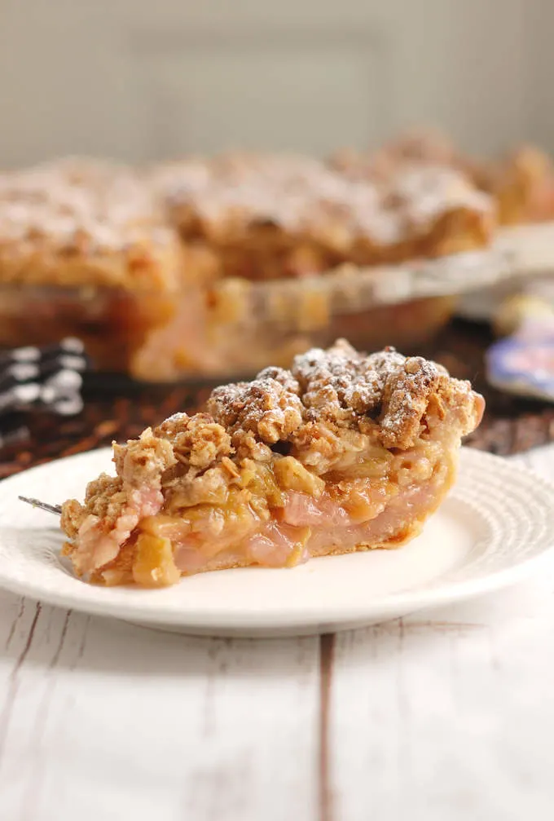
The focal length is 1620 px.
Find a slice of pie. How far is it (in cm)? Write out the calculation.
Pixel: (279, 471)
Opposite edges: (65, 547), (481, 402)
Size in the image = sqrt((481 - 65)^2 + (547 - 402)^2) = 441 px
Physical size: about 11.5 cm
Distance from the camera = focal length * physical size / size in the image = 1620 * 11.5 / 441 = 42.2 cm
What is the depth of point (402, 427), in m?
0.423
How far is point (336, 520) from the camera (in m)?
0.427
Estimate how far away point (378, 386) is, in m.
0.437
